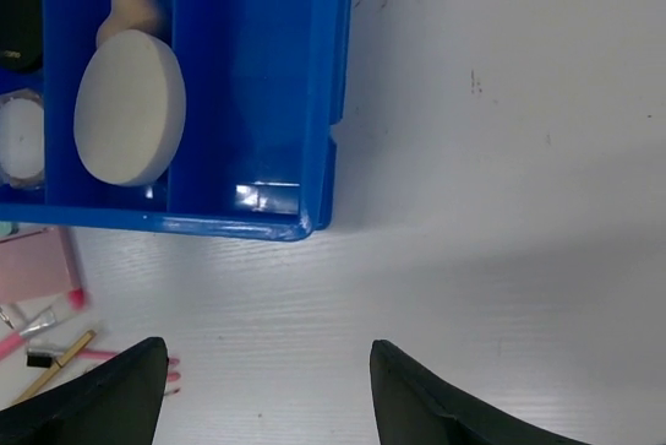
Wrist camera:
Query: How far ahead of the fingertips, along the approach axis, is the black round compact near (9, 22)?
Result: 10.0 in.
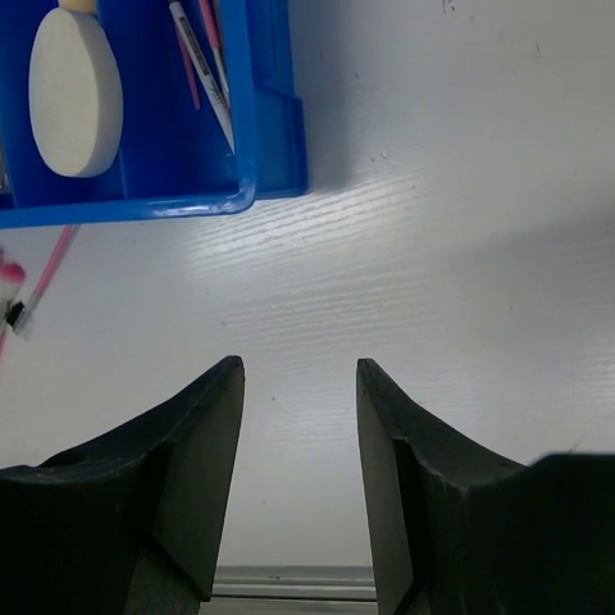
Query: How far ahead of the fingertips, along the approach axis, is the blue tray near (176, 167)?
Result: 7.1 in.
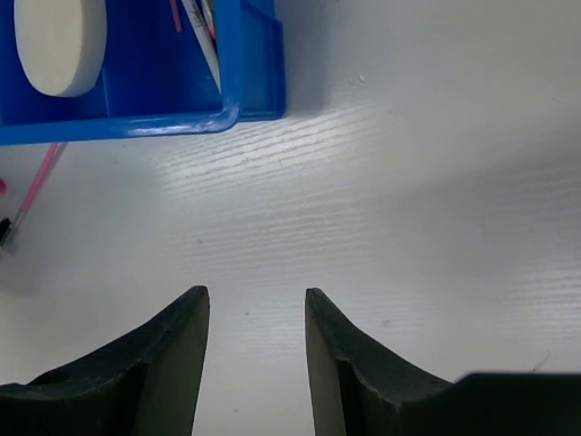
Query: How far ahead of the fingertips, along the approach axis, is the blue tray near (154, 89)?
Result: 6.7 in.
